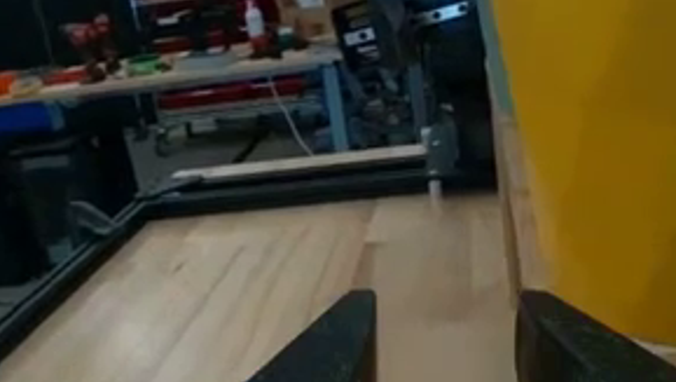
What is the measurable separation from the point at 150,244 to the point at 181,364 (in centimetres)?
28.2

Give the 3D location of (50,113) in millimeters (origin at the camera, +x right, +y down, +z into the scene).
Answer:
(-1394, -376, 3799)

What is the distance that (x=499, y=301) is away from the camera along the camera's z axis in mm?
525

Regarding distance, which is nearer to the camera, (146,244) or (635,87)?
(635,87)

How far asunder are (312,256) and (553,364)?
0.585 metres

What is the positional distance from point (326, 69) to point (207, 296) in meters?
2.842

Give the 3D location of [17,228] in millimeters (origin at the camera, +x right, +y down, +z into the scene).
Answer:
(-1588, 187, 3885)

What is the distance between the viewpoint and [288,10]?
3.519 metres

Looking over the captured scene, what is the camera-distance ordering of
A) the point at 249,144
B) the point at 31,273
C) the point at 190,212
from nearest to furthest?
1. the point at 190,212
2. the point at 31,273
3. the point at 249,144

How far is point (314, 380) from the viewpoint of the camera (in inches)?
2.99

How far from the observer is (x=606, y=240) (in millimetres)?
142

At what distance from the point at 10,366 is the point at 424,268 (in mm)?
314

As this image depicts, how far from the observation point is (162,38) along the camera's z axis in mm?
3840

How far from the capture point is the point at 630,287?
14.2cm

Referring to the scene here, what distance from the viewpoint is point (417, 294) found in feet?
1.824

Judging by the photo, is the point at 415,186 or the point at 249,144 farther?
the point at 249,144

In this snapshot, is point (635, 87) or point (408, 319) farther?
point (408, 319)

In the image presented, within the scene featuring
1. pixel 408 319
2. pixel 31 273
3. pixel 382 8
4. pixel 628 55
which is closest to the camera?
pixel 628 55

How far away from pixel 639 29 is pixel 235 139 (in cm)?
529.6

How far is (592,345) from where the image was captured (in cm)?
8.3

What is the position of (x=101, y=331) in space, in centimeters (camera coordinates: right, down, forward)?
(-17.9, 10.7, 58.9)

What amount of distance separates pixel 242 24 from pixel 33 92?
1007mm

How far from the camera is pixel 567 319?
9.3cm
